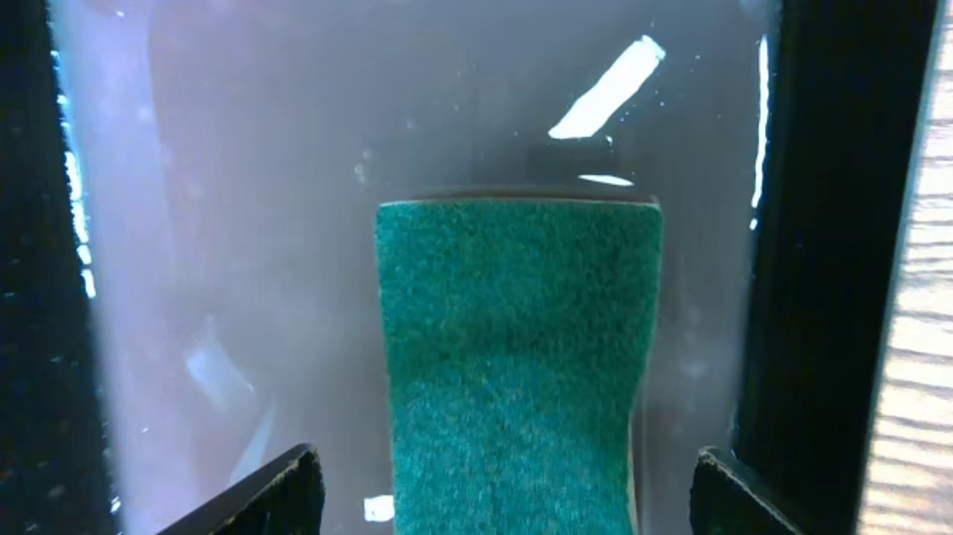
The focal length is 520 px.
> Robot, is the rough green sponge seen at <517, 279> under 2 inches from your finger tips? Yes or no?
yes
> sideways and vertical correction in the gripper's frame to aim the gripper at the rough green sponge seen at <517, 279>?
0.1 inches to the right / 1.1 inches up
